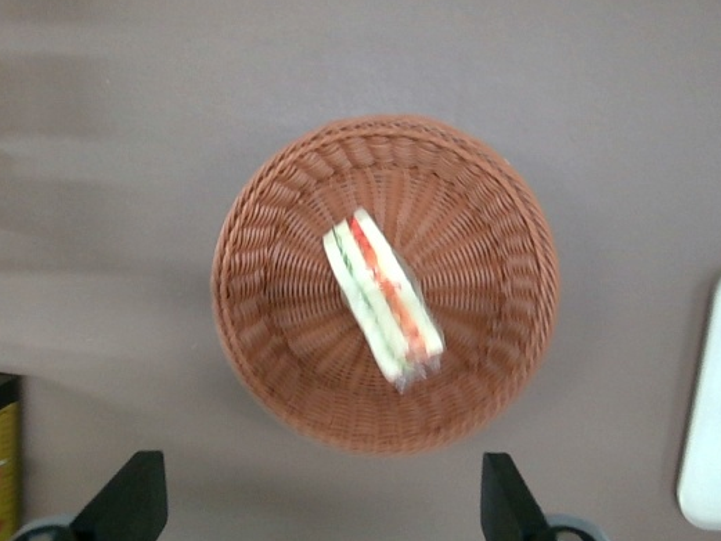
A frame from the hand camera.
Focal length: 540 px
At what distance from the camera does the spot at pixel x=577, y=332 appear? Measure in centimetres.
Approx. 51.1 cm
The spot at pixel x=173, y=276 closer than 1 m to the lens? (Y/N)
Y
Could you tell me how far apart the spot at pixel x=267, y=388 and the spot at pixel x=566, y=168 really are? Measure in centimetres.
Approx. 33.7 cm
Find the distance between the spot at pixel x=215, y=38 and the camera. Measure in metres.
Approx. 0.482 m
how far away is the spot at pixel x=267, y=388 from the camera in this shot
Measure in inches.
Approx. 18.9 in
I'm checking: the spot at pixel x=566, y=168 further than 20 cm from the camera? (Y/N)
Y
